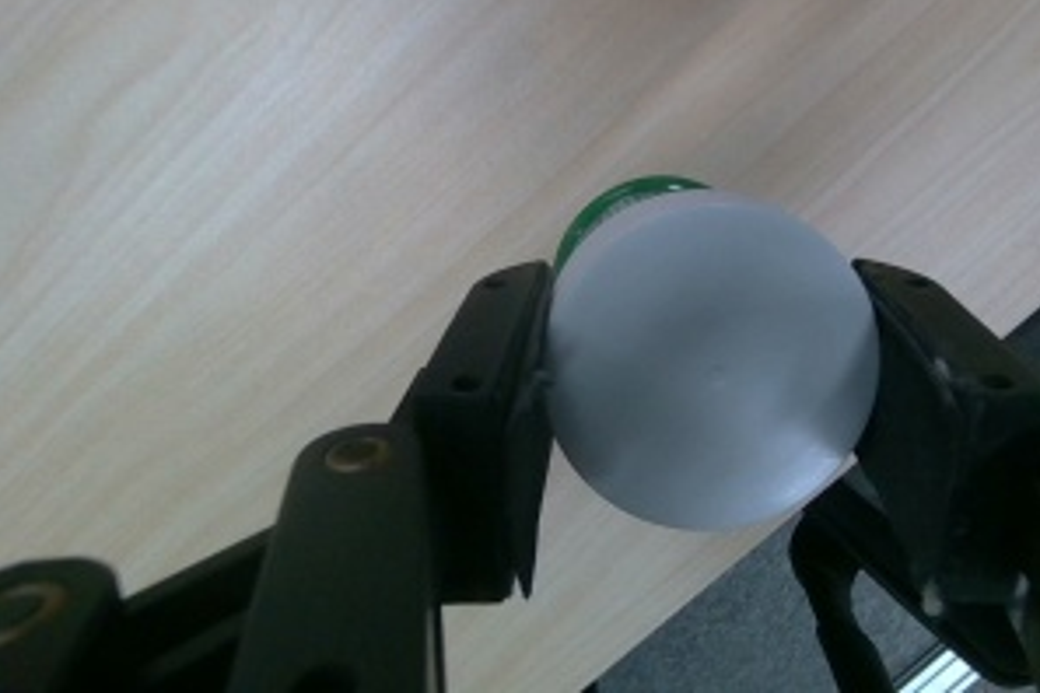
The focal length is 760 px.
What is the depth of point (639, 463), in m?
0.092
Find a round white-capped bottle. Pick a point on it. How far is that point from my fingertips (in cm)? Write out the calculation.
Where the fingertips would meet: pixel (692, 323), depth ≈ 11.4 cm
Round white-capped bottle: pixel (709, 362), depth ≈ 9.0 cm
Forward = object depth - fingertip depth = 9.0 - 11.4 = -2.4 cm
Right of the fingertips ≈ 0.0 cm
Down from the fingertips ≈ 0.3 cm
Distance = √(forward² + right² + down²) = √((-2.4)² + 0.0² + 0.3²) = 2.4 cm
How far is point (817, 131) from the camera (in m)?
0.237
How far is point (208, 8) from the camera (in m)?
0.203
